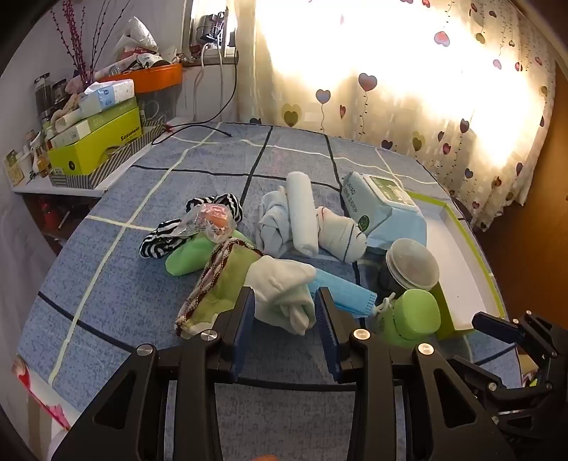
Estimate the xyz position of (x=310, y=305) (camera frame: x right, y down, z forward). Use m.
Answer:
(0.023, 0.056, 0.175)

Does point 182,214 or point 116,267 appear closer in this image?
point 116,267

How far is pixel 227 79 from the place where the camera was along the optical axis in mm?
576

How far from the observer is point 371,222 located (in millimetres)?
270

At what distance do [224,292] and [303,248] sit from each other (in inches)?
3.66

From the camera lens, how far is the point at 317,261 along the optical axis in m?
0.264

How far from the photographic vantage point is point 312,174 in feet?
1.330

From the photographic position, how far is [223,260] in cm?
19.6

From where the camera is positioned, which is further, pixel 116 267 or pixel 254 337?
pixel 116 267

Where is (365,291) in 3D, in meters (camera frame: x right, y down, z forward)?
(0.083, 0.054, 0.202)

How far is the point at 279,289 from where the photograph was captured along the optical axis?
0.549 feet

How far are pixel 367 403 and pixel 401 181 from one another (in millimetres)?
529

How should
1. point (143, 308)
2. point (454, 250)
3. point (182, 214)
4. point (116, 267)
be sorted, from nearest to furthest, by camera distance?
point (143, 308) < point (116, 267) < point (182, 214) < point (454, 250)

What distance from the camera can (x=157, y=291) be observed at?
0.205m

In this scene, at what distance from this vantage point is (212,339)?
0.076 metres

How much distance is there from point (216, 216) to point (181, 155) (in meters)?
0.287

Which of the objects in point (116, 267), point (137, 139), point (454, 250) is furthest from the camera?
point (137, 139)

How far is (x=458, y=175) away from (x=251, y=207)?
37.97 inches

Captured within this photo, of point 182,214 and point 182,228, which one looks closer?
point 182,228

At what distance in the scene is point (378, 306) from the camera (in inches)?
8.21

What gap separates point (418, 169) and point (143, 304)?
71.5 centimetres

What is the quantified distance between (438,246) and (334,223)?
0.230m

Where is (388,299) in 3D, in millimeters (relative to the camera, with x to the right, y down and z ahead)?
(105, 61, 192)
